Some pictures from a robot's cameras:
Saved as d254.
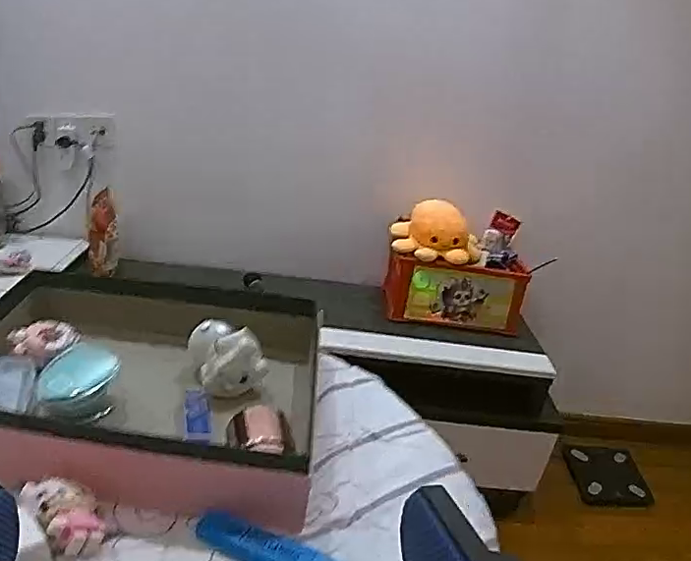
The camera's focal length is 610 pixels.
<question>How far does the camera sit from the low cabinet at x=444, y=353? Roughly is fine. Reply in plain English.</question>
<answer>It's roughly 1.3 m from the lens.</answer>
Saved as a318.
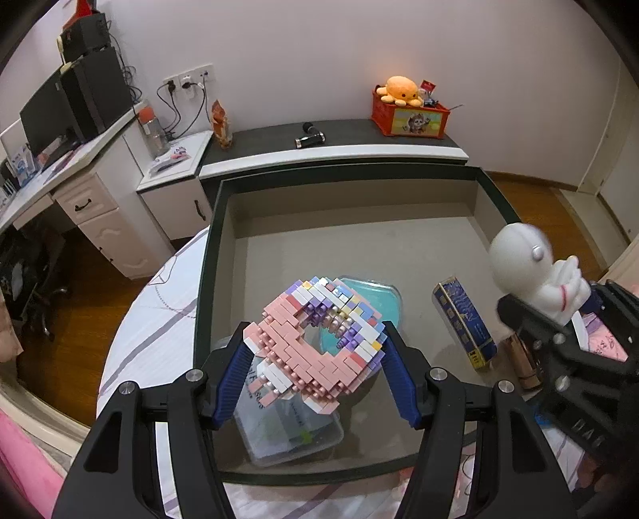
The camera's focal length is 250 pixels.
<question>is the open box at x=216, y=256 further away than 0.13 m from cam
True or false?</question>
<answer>True</answer>
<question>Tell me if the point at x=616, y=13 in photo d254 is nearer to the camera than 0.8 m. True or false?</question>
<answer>False</answer>
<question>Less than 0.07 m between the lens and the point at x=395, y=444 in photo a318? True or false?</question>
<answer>False</answer>
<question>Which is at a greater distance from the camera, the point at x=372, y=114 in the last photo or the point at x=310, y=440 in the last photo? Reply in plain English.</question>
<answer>The point at x=372, y=114 in the last photo, by depth.</answer>
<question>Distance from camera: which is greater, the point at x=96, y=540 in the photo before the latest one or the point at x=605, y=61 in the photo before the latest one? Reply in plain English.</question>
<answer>The point at x=605, y=61 in the photo before the latest one sits farther back.</answer>
